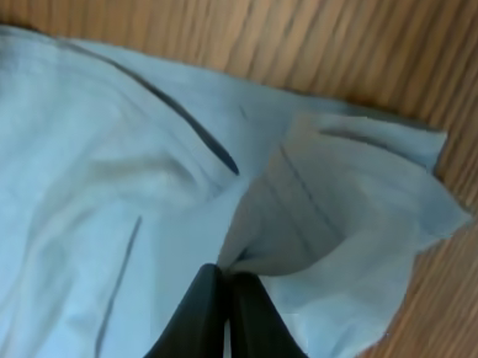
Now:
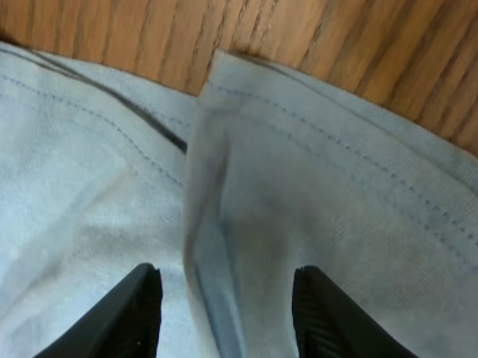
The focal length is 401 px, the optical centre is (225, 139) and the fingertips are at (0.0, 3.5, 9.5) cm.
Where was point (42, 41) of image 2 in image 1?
[58, 28]
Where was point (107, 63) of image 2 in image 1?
[106, 40]
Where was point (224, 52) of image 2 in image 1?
[188, 26]
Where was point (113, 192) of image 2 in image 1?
[114, 136]
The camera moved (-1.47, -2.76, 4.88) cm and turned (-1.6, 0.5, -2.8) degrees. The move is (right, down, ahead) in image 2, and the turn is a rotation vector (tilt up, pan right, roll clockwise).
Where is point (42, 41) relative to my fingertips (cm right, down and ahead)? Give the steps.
Same point in image 1: (58, 28)
Lens distortion: small
Corrected for the turn = (58, 28) rotated by (1.6, -0.5, 2.8) degrees = (58, 7)
Parallax in y = 7 - 41 = -34 px
Pixels from centre = 7 - 139 = -132 px
Depth = (focal length · move down - pixels from centre · move ahead) / parallax = (401 · (-2.76) - (-132) · 4.88) / (-34) = (-1106.76 - (-644.16)) / (-34) = -462.6 / (-34) = 13.6 cm
Right of the camera = (x - centre x) · depth / focal length = (42 - 225) · 13.6 / 401 = -6.2 cm
Down from the camera = (y - centre y) · depth / focal length = (41 - 139) · 13.6 / 401 = -3.3 cm
Offset = (right, down, depth) - fingertips = (-6.2, -3.3, 13.6) - (0.0, 3.5, 9.5) = (-6.2, -6.8, 4.1) cm
Is that point where the fingertips would close? no
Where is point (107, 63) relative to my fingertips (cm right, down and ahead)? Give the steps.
Same point in image 1: (106, 40)
Lens distortion: small
Corrected for the turn = (106, 40) rotated by (1.6, -0.5, 2.8) degrees = (107, 22)
Parallax in y = 22 - 63 = -41 px
Pixels from centre = 22 - 139 = -117 px
Depth = (focal length · move down - pixels from centre · move ahead) / parallax = (401 · (-2.76) - (-117) · 4.88) / (-41) = (-1106.76 - (-570.96)) / (-41) = -535.8 / (-41) = 13.1 cm
Right of the camera = (x - centre x) · depth / focal length = (107 - 225) · 13.1 / 401 = -3.9 cm
Down from the camera = (y - centre y) · depth / focal length = (63 - 139) · 13.1 / 401 = -2.5 cm
Offset = (right, down, depth) - fingertips = (-3.9, -2.5, 13.1) - (0.0, 3.5, 9.5) = (-3.9, -6.0, 3.6) cm
Is that point where the fingertips would close? no
